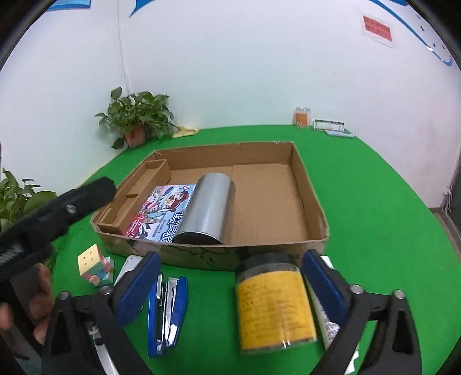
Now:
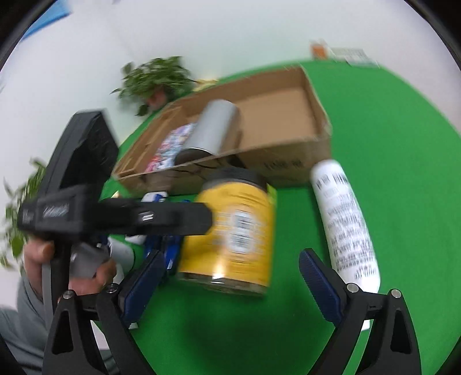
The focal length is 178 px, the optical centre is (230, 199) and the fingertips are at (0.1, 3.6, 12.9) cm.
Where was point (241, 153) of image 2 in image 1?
[250, 246]
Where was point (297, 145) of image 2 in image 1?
[301, 244]
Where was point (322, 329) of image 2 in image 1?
out of view
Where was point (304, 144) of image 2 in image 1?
[307, 244]
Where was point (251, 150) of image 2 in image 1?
[261, 245]
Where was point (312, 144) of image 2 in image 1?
[312, 244]
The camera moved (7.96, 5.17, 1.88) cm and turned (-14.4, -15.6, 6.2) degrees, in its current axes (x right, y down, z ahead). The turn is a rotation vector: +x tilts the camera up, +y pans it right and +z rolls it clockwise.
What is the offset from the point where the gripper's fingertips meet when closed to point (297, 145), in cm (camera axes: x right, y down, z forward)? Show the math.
Same point in image 1: (301, 244)
Lens distortion: small
Corrected for the turn = (301, 244) rotated by (14.4, 15.6, -6.2) degrees = (366, 190)
Disparity in x = 366 - 297 = 69 px
Pixels from centre = 366 - 230 = 136 px
Depth = (focal length * move right - pixels from centre * move ahead) / disparity = (178 * 7.96 - 136 * 1.88) / 69 = (1416.88 - 255.68) / 69 = 1161.2 / 69 = 16.8 cm
Right of the camera ≈ 6.9 cm
Down from the camera ≈ -5.6 cm
Offset = (right, down, depth) - fingertips = (6.9, -5.6, 16.8) - (0.1, 3.6, 12.9) = (6.8, -9.2, 3.9) cm
Between the fingers? no
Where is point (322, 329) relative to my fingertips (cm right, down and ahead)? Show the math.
Same point in image 1: out of view, so can't triangulate
Depth ≈ 11.0 cm
Right of the camera ≈ 8.2 cm
Down from the camera ≈ 11.4 cm
Offset = (right, down, depth) - fingertips = (8.2, 11.4, 11.0) - (0.1, 3.6, 12.9) = (8.1, 7.8, -1.9) cm
Between the fingers? no
